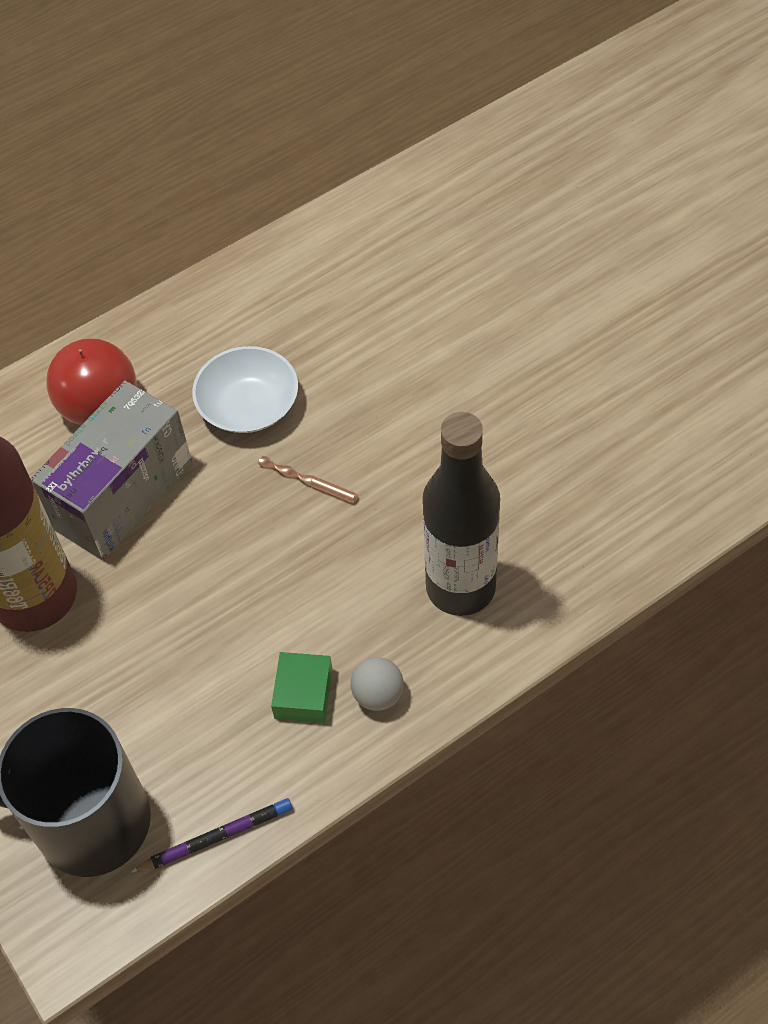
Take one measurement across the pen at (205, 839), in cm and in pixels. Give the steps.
Real size ≈ 13.1 cm
Edges: (131, 872), (290, 803)
Size in pixels = √((290 − 131)² + (872 − 803)²) = 173 px
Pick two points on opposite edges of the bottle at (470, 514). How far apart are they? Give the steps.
Real size ≈ 5.8 cm
Edges: (423, 514), (499, 514)
Size in pixels = 499 − 423 = 76 px
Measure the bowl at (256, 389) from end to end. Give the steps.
Real size ≈ 9.6 cm
Edges: (193, 389), (297, 389)
Size in pixels = 297 − 193 = 104 px
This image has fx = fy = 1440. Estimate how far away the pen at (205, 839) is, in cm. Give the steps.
Distance from the camera = focal length × real size ÷ size in pixels = 1440 × 13.1 ÷ 173 = 109.0 cm
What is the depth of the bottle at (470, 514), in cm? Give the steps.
Distance from the camera = focal length × real size ÷ size in pixels = 1440 × 5.8 ÷ 76 = 109.9 cm
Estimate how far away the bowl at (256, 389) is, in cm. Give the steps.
Distance from the camera = focal length × real size ÷ size in pixels = 1440 × 9.6 ÷ 104 = 132.9 cm
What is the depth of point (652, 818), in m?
1.91
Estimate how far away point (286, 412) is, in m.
1.30
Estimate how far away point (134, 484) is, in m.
1.23
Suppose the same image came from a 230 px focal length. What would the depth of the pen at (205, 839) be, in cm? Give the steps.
Distance from the camera = focal length × real size ÷ size in pixels = 230 × 13.1 ÷ 173 = 17.4 cm
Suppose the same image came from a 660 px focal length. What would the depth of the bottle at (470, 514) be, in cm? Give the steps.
Distance from the camera = focal length × real size ÷ size in pixels = 660 × 5.8 ÷ 76 = 50.4 cm
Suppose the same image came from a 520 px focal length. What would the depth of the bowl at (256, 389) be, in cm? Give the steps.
Distance from the camera = focal length × real size ÷ size in pixels = 520 × 9.6 ÷ 104 = 48.0 cm
